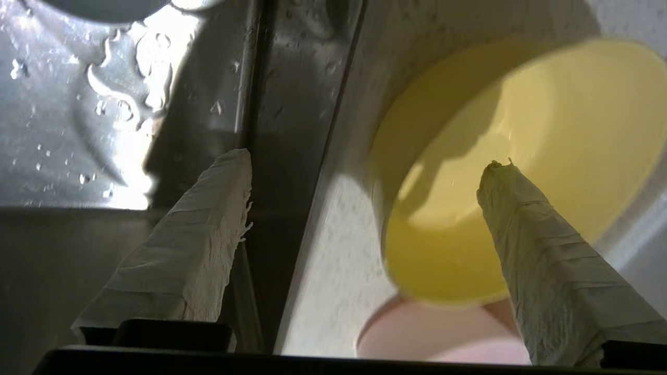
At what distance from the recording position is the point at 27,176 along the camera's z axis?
1.035 ft

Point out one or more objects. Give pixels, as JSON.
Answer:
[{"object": "counter", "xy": [328, 255]}, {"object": "sink floor", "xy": [120, 104]}, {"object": "yellow-green bowl", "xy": [536, 130]}, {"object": "pale pink bowl", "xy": [437, 334]}]

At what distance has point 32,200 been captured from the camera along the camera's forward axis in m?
0.330

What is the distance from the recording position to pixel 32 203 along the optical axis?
1.089 feet

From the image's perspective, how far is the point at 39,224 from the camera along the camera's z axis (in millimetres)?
334

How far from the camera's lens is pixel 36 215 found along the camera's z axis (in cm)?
33.6
